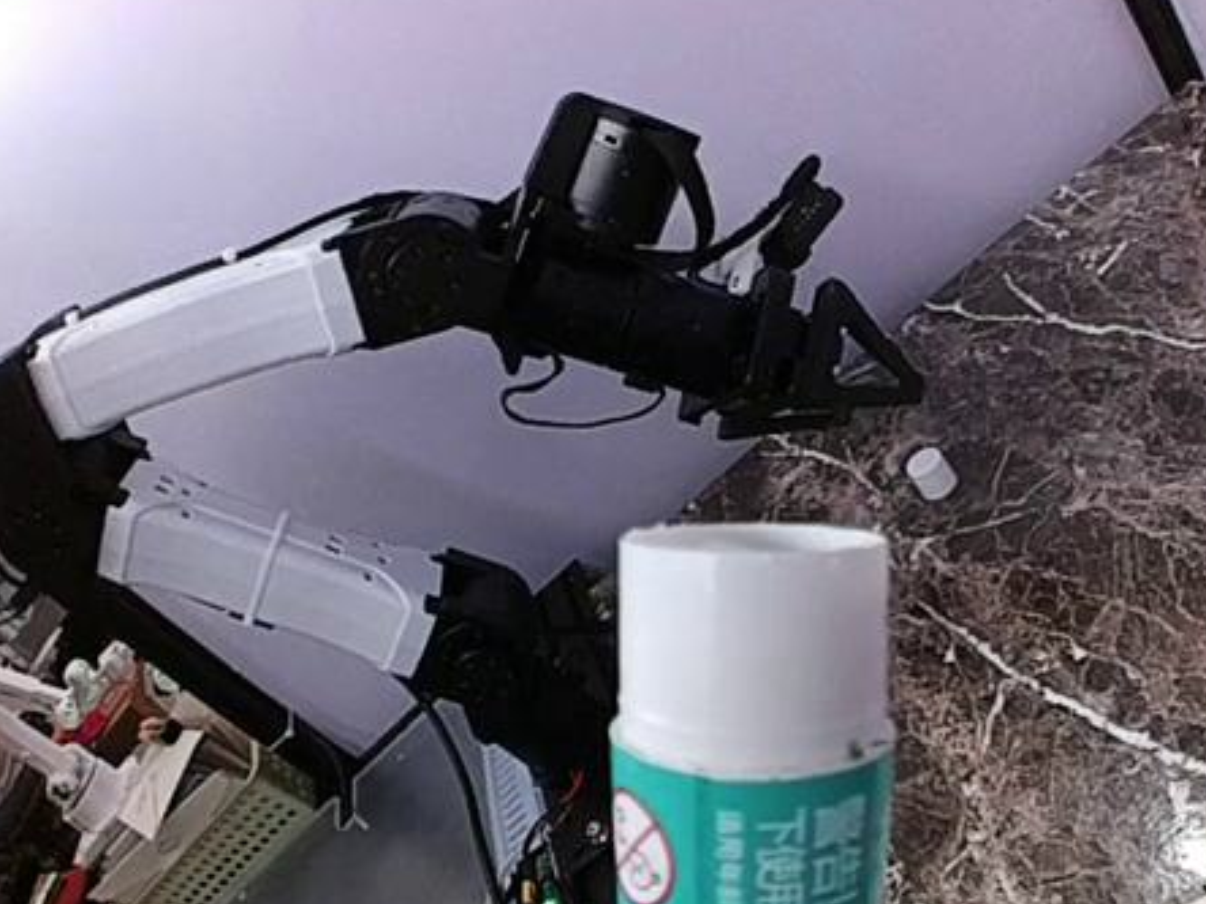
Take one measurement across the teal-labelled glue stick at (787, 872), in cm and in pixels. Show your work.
Physical span: about 2.1 cm
Edge pixels: (620, 872), (884, 872)
Span in the image = 884 - 620 = 264 px
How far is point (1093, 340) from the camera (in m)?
0.554
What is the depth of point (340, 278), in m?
0.377
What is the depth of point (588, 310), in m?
0.416
